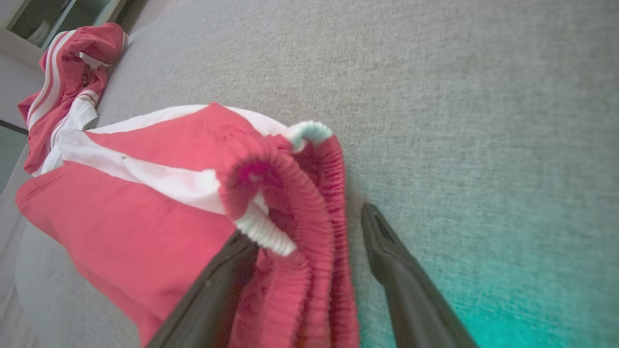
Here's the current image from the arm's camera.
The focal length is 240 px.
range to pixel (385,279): 79mm
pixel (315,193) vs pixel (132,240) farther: pixel (132,240)
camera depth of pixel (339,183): 89mm
